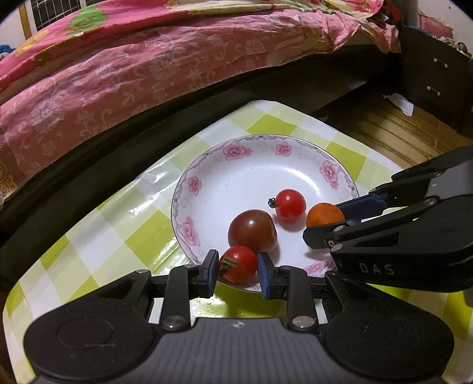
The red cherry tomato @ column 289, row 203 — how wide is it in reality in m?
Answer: 0.030 metres.
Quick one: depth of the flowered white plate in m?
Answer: 0.248 metres.
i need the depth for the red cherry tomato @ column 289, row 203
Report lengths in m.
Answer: 0.196 metres.
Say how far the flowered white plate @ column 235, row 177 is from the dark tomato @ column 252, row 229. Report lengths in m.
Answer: 0.093 metres.
